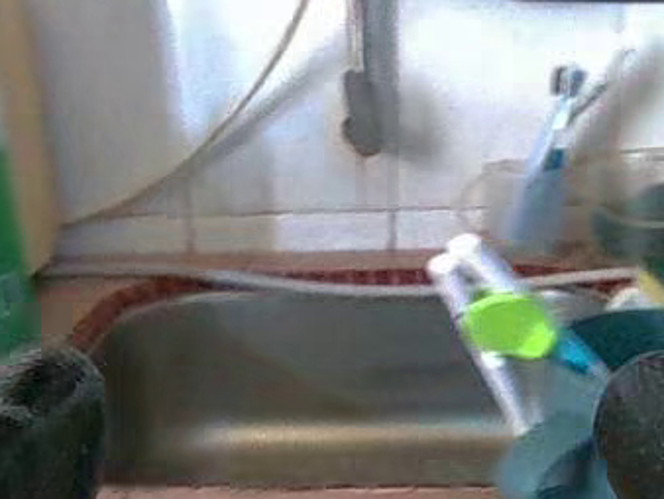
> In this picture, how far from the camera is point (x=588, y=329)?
282 millimetres
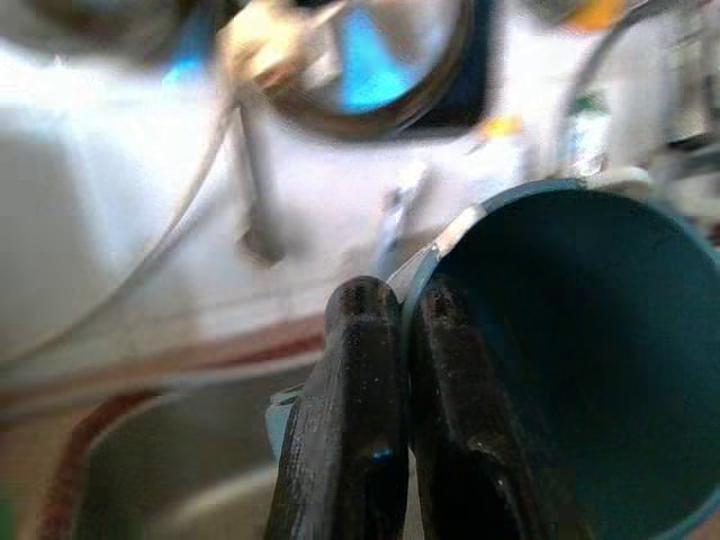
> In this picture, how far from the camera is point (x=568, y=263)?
109 millimetres
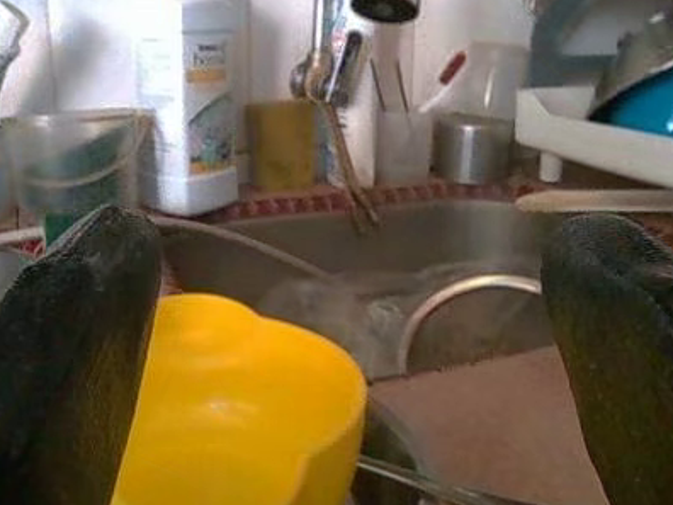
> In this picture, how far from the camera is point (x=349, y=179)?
701 millimetres
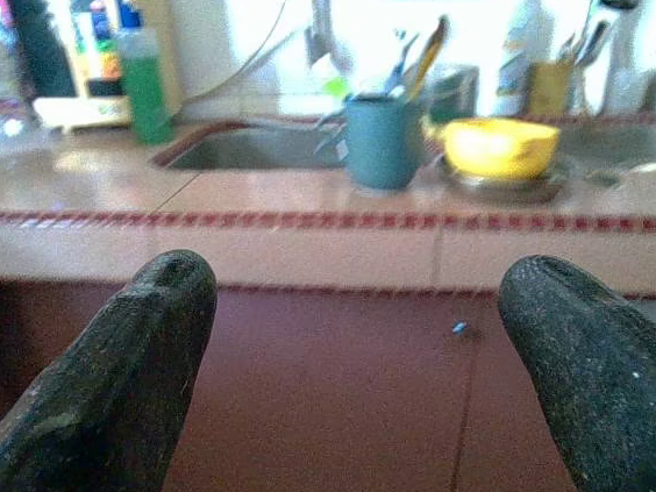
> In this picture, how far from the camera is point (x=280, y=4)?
874 millimetres
